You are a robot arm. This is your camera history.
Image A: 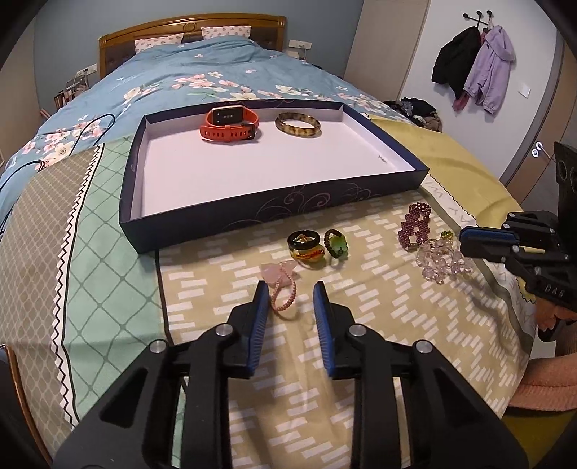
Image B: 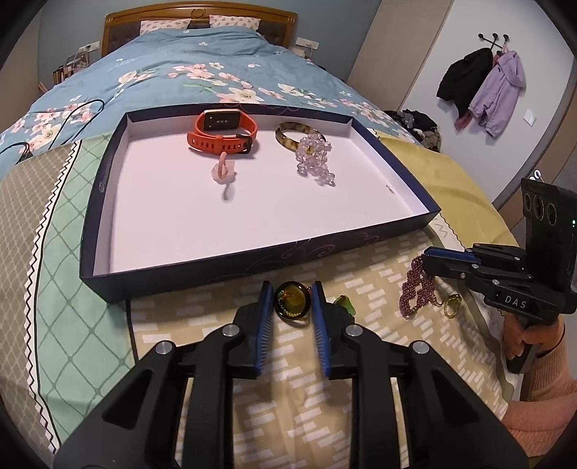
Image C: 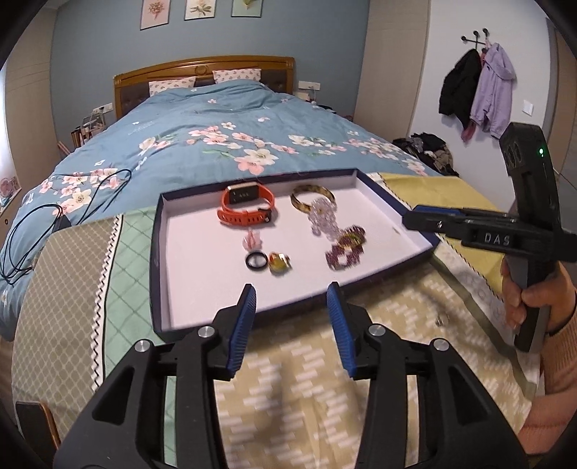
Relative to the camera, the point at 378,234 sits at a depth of 11 inches.
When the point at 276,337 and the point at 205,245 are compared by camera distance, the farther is the point at 205,245.
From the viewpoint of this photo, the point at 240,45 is 60 inches away.
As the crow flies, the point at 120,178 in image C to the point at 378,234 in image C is 29 inches.
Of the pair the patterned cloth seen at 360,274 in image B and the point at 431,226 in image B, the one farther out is the point at 431,226 in image B.
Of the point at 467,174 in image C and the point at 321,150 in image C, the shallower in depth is the point at 321,150 in image C.
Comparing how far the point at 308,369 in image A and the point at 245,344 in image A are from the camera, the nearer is the point at 245,344 in image A.
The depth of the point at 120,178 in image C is 21 inches.
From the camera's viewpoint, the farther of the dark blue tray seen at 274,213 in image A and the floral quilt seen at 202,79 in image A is the floral quilt.
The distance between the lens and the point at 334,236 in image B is 5 inches.
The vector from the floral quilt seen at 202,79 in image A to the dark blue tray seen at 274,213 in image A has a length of 27 inches.
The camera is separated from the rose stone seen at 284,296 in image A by 5 inches.
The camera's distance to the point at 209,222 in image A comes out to 5 inches.
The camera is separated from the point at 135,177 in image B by 6 inches.
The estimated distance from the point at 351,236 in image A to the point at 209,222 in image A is 4 inches.
